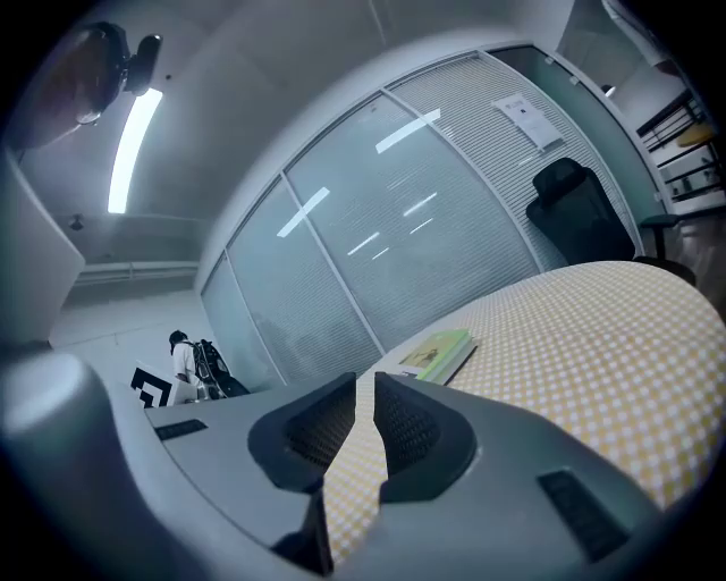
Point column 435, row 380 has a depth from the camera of 14 in.
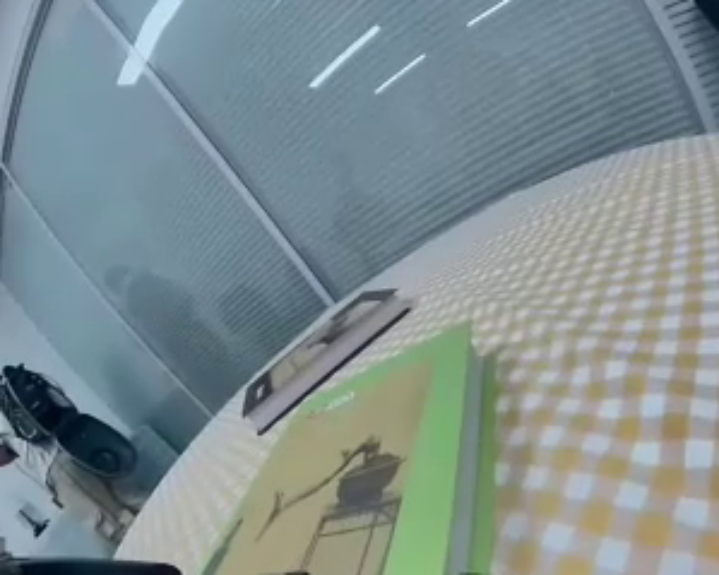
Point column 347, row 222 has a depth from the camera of 42 in.
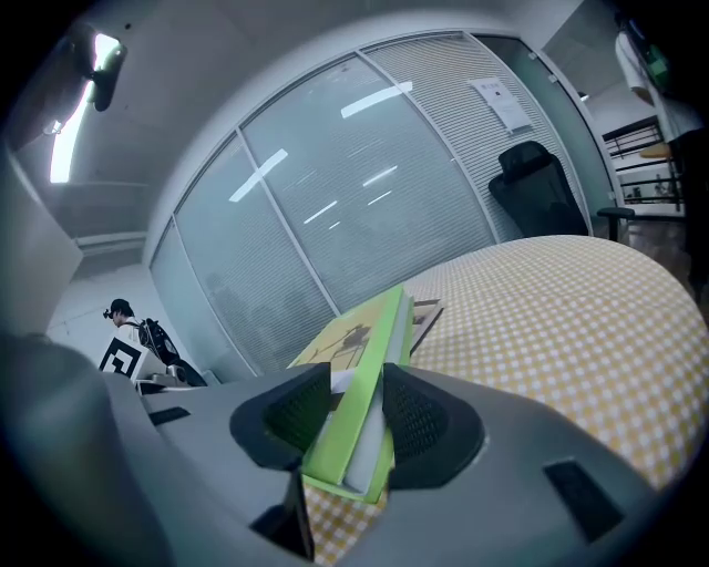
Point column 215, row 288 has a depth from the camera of 47 in.
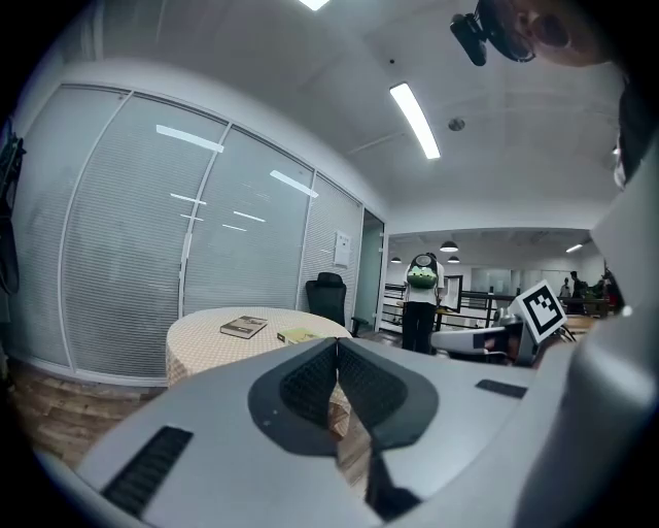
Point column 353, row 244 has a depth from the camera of 94 in.
